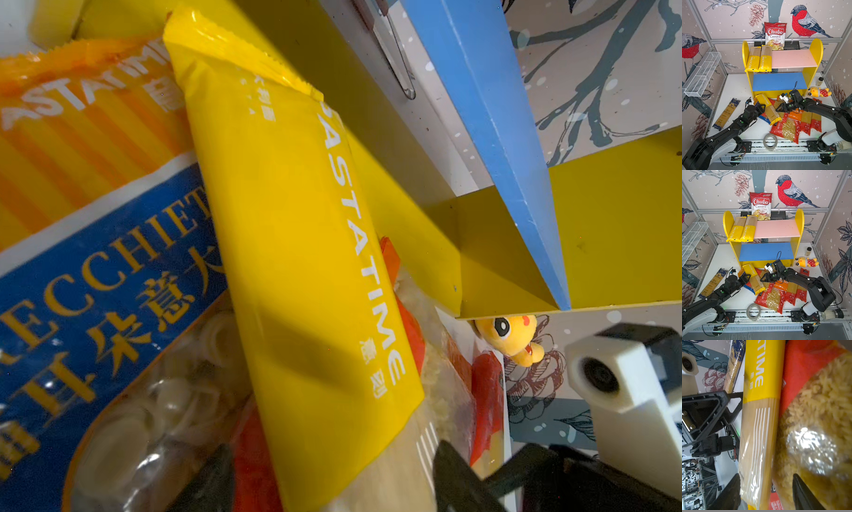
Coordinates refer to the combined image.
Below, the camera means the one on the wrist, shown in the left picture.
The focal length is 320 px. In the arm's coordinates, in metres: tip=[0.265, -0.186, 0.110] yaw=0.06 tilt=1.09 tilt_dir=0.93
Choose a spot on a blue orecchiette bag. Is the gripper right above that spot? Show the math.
Blue orecchiette bag: pixel (29, 317)
Spot straight below the gripper: (277, 447)
Offset right in the picture ≈ -0.065 m
Offset up in the picture ≈ 0.037 m
Picture right, in the arm's axes = (cos(yaw), sin(yaw)) = (cos(0.06), sin(0.06)) = (0.998, 0.060)
Picture up, in the arm's axes = (-sin(yaw), cos(yaw)) = (-0.060, 0.998)
Move = offset right × picture right + offset up × picture up = -0.065 × (0.998, 0.060) + 0.037 × (-0.060, 0.998) = (-0.067, 0.033) m
New position = tip + move = (0.265, -0.186) + (-0.067, 0.033) = (0.198, -0.153) m
Distance to move = √((-0.067)² + 0.033²) = 0.075 m
Lined up (within 0.02 m)? 0.075 ≥ 0.02, so no
